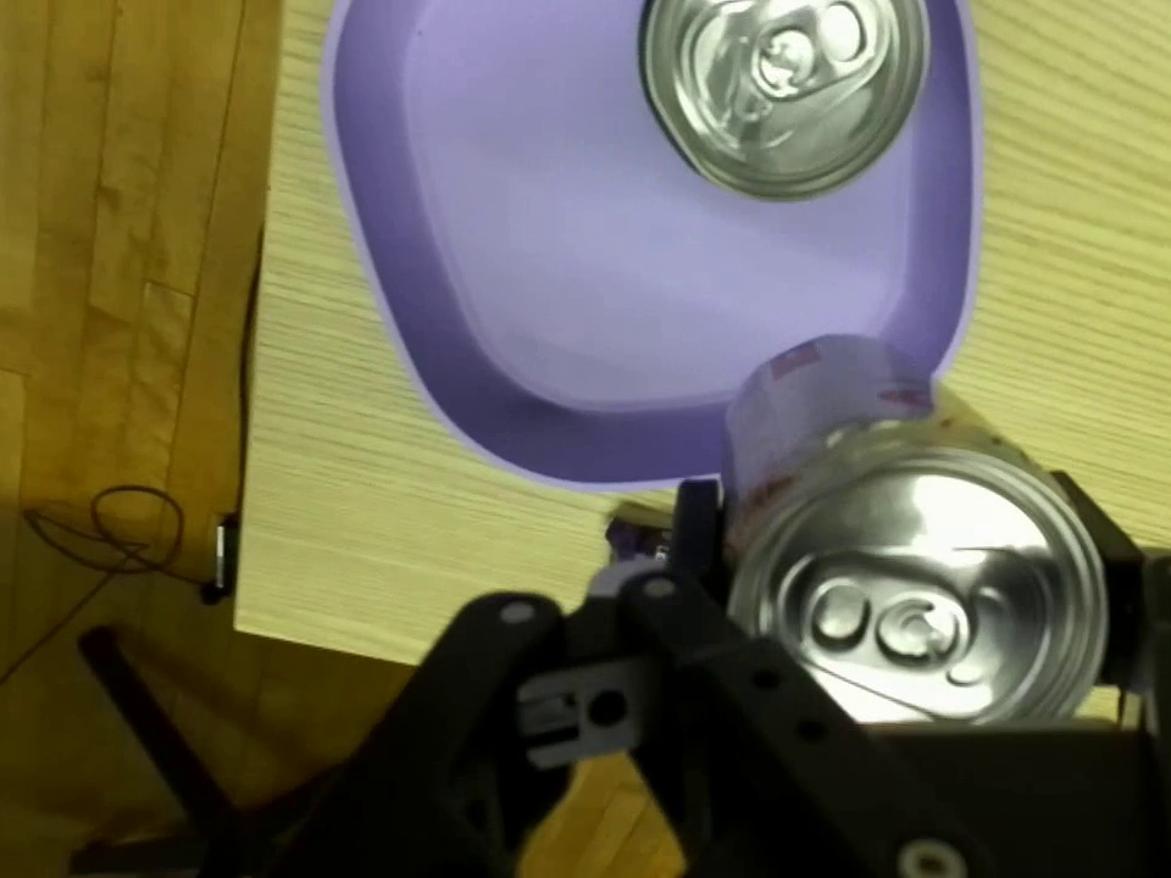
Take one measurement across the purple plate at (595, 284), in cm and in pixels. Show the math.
Actual size ≈ 18.9 cm
Opposite edges: (356, 244), (977, 244)
Apparent size = 977 − 356 = 621 px
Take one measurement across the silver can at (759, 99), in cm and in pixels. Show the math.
Actual size ≈ 5.3 cm
Opposite edges: (650, 99), (915, 99)
Apparent size = 915 − 650 = 265 px
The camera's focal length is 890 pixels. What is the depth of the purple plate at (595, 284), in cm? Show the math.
Distance = focal length × actual size / apparent size = 890 × 18.9 / 621 = 27.1 cm
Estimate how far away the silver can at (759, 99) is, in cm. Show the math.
Distance = focal length × actual size / apparent size = 890 × 5.3 / 265 = 17.8 cm
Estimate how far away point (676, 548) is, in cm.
13.8
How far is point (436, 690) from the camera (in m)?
0.102
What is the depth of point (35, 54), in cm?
93.5
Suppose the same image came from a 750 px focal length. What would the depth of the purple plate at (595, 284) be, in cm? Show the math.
Distance = focal length × actual size / apparent size = 750 × 18.9 / 621 = 22.8 cm
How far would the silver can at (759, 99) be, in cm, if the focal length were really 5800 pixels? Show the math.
Distance = focal length × actual size / apparent size = 5800 × 5.3 / 265 = 116.0 cm
